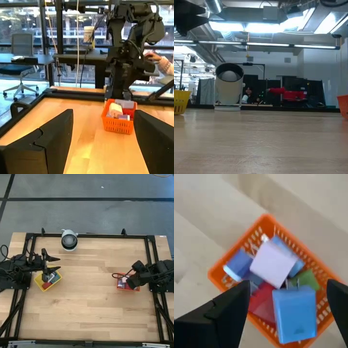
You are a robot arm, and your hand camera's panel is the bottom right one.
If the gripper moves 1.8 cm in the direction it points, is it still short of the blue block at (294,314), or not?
Yes
